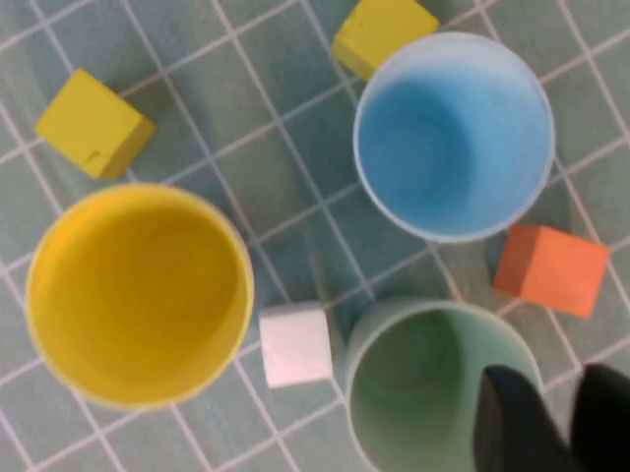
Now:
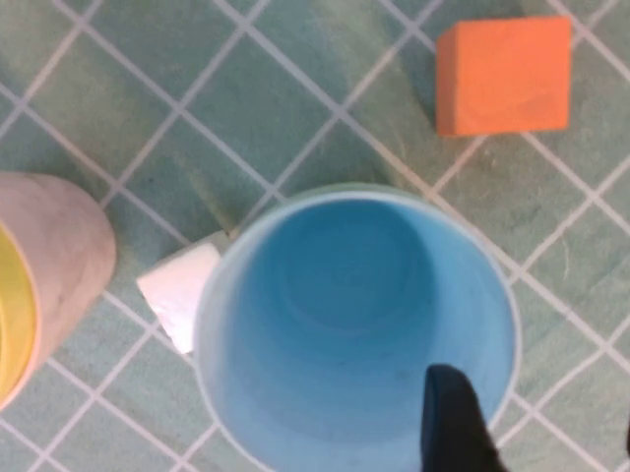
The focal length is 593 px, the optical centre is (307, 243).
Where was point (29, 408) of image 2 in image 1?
hidden
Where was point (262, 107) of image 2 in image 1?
[380, 225]
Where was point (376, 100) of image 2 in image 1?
[460, 249]
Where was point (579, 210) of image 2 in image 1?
[567, 375]
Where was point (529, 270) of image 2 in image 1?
hidden
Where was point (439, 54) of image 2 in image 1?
[515, 235]
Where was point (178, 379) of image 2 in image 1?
[230, 404]
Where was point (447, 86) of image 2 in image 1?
[517, 260]
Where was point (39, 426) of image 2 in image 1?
[100, 406]
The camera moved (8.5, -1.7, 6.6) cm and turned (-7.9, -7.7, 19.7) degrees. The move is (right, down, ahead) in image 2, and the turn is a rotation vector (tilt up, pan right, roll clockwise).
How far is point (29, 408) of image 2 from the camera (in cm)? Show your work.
In image 1: hidden, so can't triangulate
Depth by eye ≈ 27.6 cm
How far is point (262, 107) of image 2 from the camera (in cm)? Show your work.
In image 1: (380, 225)
Lens distortion: small
Without the rotation = (380, 225) rotated by (7.9, 7.7, -19.7) degrees = (438, 104)
Disparity in x = 438 − 262 = 176 px
Pixels from centre = 438 − 307 = 131 px
Depth = (focal length × move right − pixels from centre × move ahead) ÷ disparity = (593 × 8.5 − 131 × 6.6) ÷ 176 = (5040.5 − 864.6) ÷ 176 = 4175.9 ÷ 176 = 23.7 cm
